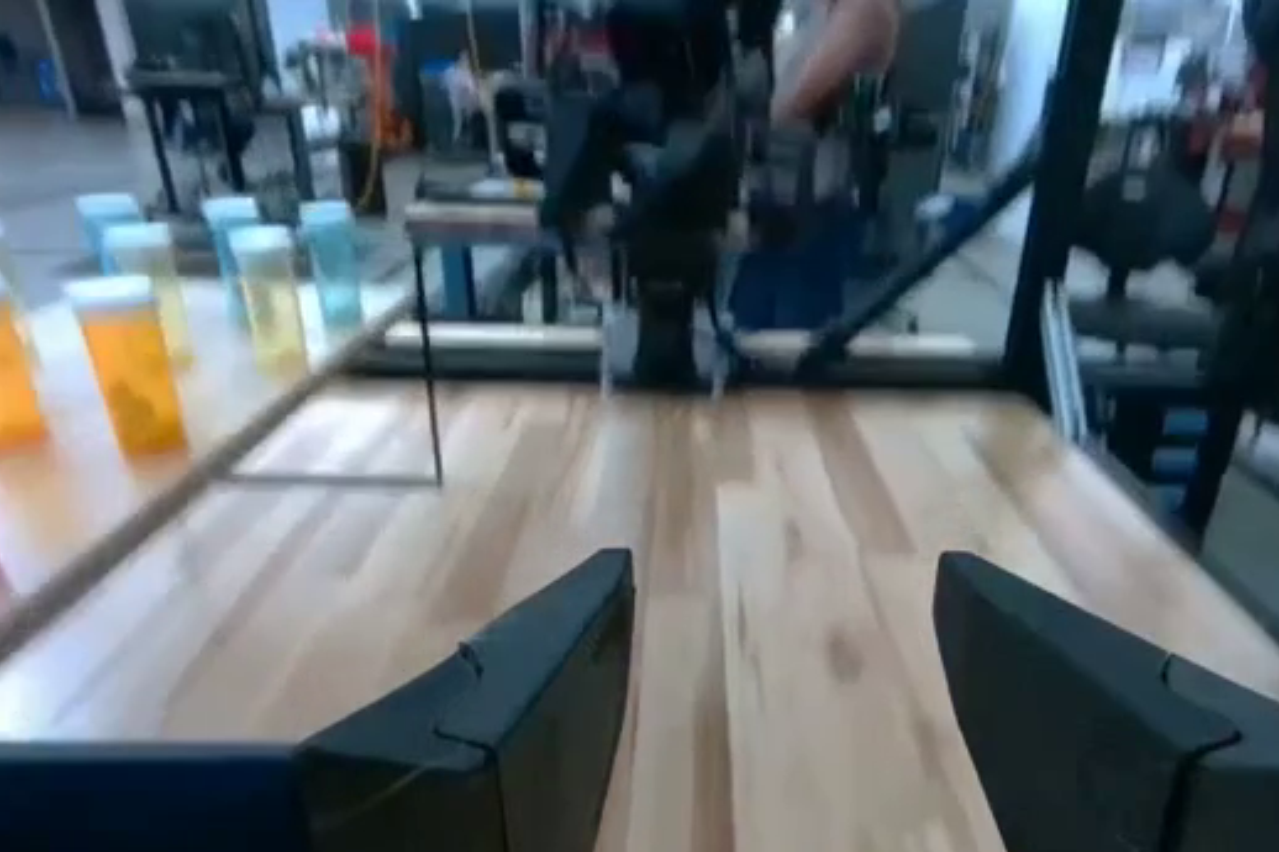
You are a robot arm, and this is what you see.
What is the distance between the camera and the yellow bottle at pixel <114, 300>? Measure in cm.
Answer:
Approximately 27.1 cm.
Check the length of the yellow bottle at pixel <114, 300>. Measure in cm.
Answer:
close to 6.4 cm
